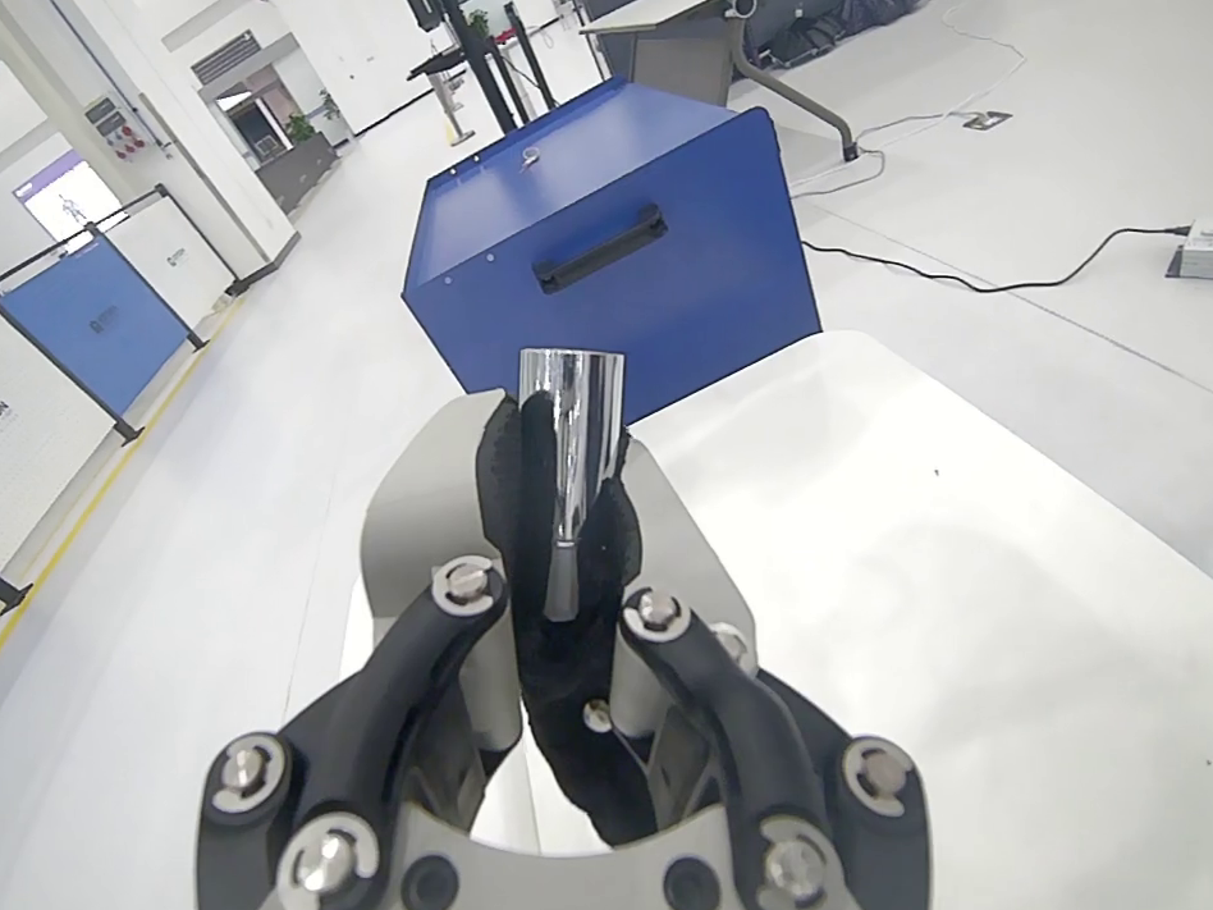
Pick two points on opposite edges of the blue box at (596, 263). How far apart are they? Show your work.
True size ≈ 40.0 cm
Edge pixels: (434, 343), (781, 172)
Size in the image = √((781 - 434)² + (343 - 172)²) = 387 px
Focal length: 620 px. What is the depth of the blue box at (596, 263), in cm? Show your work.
Depth = focal length · true size / size in the image = 620 · 40.0 / 387 = 64.1 cm
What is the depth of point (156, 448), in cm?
357.3
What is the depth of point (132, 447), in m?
3.805
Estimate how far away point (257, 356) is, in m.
4.012
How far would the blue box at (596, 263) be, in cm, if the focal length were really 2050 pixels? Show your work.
Depth = focal length · true size / size in the image = 2050 · 40.0 / 387 = 211.9 cm
